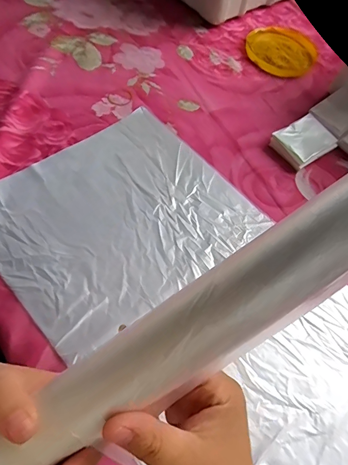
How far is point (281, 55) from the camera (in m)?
0.684
